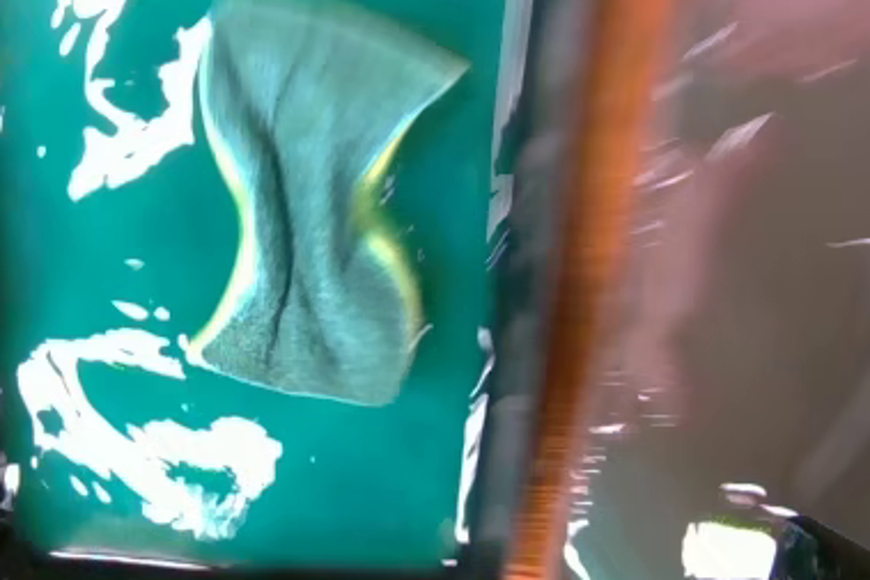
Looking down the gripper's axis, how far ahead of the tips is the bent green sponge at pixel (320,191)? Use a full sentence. The approach-axis offset between the TCP and the bent green sponge at pixel (320,191) is 13.6 cm.
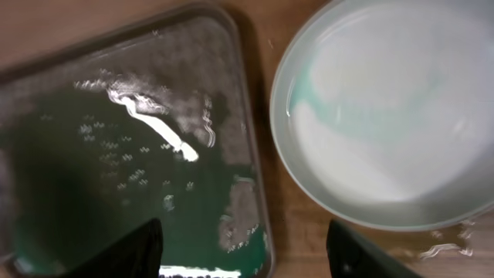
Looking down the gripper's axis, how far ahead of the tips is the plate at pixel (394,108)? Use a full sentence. The approach-axis offset between the TCP and the plate at pixel (394,108) is 12.6 cm.
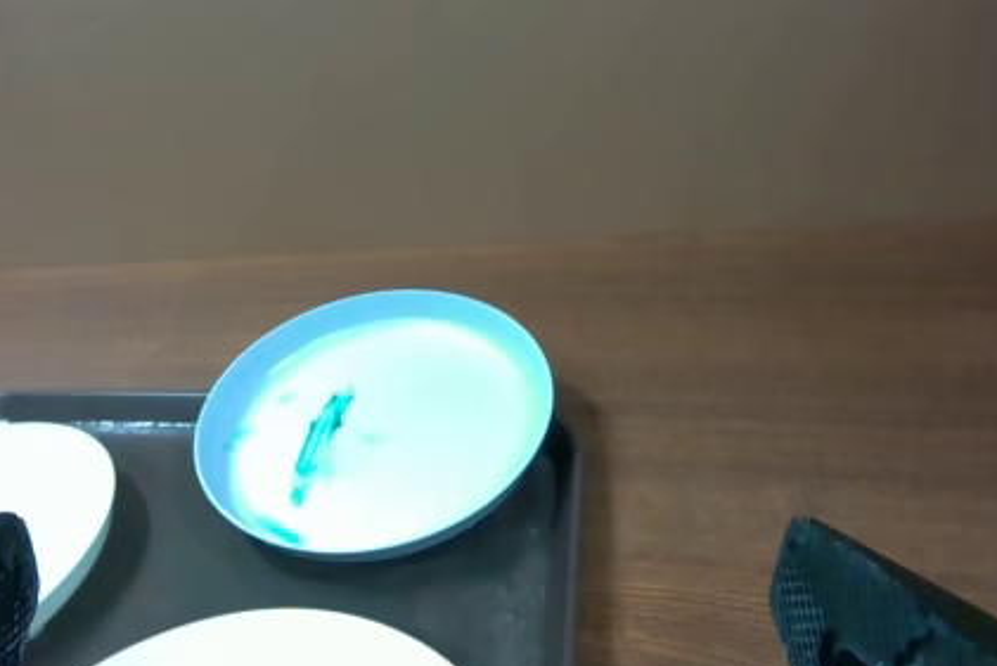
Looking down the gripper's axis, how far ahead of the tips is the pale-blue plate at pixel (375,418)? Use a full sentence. The approach-axis offset between the TCP and the pale-blue plate at pixel (375,418) is 26.7 cm.
